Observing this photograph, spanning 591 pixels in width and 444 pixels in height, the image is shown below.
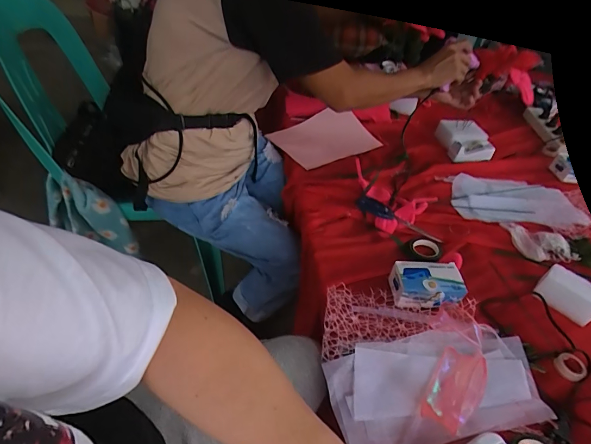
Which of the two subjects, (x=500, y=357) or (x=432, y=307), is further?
(x=432, y=307)

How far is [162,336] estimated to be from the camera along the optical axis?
0.261 metres

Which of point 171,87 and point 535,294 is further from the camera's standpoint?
point 171,87

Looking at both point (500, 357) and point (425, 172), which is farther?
point (425, 172)

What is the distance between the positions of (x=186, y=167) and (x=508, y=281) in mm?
643

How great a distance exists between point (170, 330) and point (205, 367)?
0.037 metres

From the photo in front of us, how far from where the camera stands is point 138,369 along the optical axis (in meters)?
0.251

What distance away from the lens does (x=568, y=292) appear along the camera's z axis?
23.52 inches

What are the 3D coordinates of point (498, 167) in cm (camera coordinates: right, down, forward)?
(51.8, -13.9, 93.8)

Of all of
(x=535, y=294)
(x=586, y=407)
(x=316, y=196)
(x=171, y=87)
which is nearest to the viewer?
(x=586, y=407)

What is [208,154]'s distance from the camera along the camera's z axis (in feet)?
2.456

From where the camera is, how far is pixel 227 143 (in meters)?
0.768

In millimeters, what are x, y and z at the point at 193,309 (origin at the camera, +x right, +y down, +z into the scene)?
(-77, 66, 278)

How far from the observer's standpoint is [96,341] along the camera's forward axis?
211 mm

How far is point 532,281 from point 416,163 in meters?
0.390

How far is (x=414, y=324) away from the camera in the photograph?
576mm

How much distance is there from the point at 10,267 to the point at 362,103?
0.627 metres

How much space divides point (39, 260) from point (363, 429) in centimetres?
41.6

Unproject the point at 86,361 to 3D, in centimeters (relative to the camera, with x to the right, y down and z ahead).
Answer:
(-12.0, 8.0, 21.1)

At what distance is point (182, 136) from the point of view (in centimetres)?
70.5

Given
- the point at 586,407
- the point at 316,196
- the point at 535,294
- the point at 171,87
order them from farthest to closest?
1. the point at 316,196
2. the point at 171,87
3. the point at 535,294
4. the point at 586,407

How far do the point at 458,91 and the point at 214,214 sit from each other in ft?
1.980

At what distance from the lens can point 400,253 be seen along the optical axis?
2.246 ft
